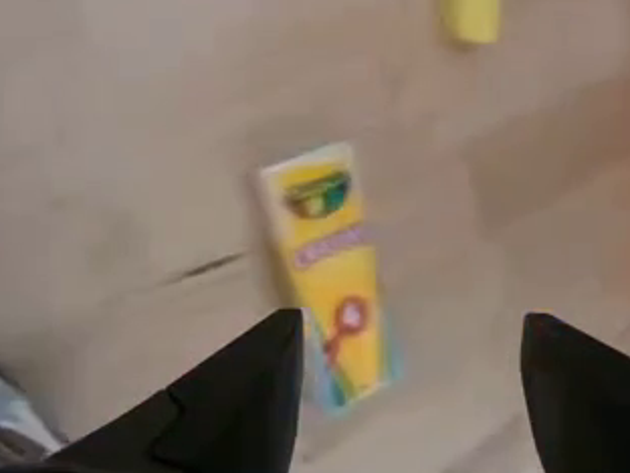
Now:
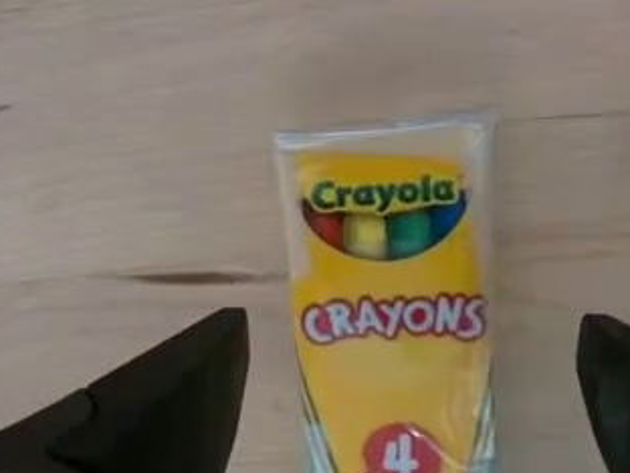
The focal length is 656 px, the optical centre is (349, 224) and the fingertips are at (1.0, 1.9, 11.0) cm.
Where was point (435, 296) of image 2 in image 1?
[348, 227]
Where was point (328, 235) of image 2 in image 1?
[297, 211]
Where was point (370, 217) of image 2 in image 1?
[316, 196]
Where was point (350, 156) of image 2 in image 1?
[299, 168]
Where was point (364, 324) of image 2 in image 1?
[321, 252]
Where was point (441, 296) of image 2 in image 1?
[349, 226]
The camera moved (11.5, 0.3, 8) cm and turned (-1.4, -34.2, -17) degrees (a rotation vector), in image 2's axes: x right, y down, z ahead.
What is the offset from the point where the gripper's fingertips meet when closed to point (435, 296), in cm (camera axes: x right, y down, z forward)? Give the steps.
Match in image 1: (348, 227)
Lens distortion: small
Corrected for the turn = (348, 227) rotated by (1.4, 34.2, 17) degrees = (788, 277)
Shift in x = 788 − 435 = 353 px
Pixels from centre = 788 − 349 = 439 px
Depth = (focal length × move right − pixels from centre × move ahead) ÷ shift = (656 × 11.5 − 439 × 8) ÷ 353 = (7544 − 3512) ÷ 353 = 4032 ÷ 353 = 11.4 cm
Right of the camera = (x − centre x) × depth ÷ focal length = (435 − 349) × 11.4 ÷ 656 = 1.5 cm
Down from the camera = (y − centre y) × depth ÷ focal length = (296 − 224) × 11.4 ÷ 656 = 1.3 cm
Offset = (right, down, depth) − fingertips = (1.5, 1.3, 11.4) − (1.0, 1.9, 11.0) = (0.5, -0.6, 0.4) cm
Between the fingers? maybe
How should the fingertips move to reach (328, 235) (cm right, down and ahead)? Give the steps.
Match in image 1: (297, 211)
Lens distortion: small
Corrected for the turn = (297, 211) rotated by (1.4, 34.2, 17) degrees = (726, 240)
Shift in x = 726 − 328 = 398 px
Pixels from centre = 726 − 349 = 377 px
Depth = (focal length × move right − pixels from centre × move ahead) ÷ shift = (656 × 11.5 − 377 × 8) ÷ 398 = (7544 − 3016) ÷ 398 = 4528 ÷ 398 = 11.4 cm
Right of the camera = (x − centre x) × depth ÷ focal length = (328 − 349) × 11.4 ÷ 656 = -0.4 cm
Down from the camera = (y − centre y) × depth ÷ focal length = (235 − 224) × 11.4 ÷ 656 = 0.2 cm
Offset = (right, down, depth) − fingertips = (-0.4, 0.2, 11.4) − (1.0, 1.9, 11.0) = (-1.4, -1.7, 0.4) cm
Between the fingers? maybe
